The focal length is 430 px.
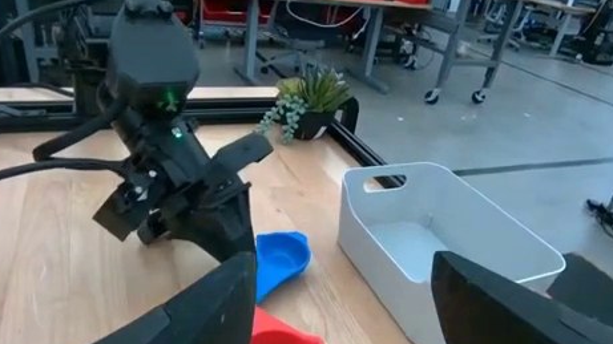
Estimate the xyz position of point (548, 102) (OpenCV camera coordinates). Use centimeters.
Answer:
(226.9, -64.6, 409.0)

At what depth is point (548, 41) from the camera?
5628 mm

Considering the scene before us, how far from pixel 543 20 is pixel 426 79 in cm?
257.9

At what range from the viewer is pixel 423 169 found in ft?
1.63

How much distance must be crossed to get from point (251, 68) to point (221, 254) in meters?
3.18

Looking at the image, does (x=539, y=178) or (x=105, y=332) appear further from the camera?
(x=539, y=178)

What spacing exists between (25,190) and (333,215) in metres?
0.35

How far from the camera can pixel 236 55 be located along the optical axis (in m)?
3.94

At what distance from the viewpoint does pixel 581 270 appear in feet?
6.10

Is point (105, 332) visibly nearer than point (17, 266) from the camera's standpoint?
Yes

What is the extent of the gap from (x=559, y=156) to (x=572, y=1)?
2.98m

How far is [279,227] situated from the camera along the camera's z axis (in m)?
0.49

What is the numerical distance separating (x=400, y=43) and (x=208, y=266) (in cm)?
439.8

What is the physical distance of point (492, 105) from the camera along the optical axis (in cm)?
381.5

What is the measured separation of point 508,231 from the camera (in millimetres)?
415

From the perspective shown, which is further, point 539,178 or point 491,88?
point 491,88

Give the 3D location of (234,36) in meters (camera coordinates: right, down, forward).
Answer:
(-0.693, -1.300, 4.203)

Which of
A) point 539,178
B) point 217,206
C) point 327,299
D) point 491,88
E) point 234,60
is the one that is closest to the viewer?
point 217,206

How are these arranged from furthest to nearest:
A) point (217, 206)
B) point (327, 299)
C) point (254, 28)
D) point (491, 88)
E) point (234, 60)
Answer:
point (491, 88), point (234, 60), point (254, 28), point (327, 299), point (217, 206)

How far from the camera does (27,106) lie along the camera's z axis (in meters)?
0.61

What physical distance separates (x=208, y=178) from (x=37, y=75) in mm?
2564

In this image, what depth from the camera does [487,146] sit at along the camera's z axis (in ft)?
9.71

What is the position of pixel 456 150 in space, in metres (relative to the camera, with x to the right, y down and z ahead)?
(0.981, -0.137, 2.839)
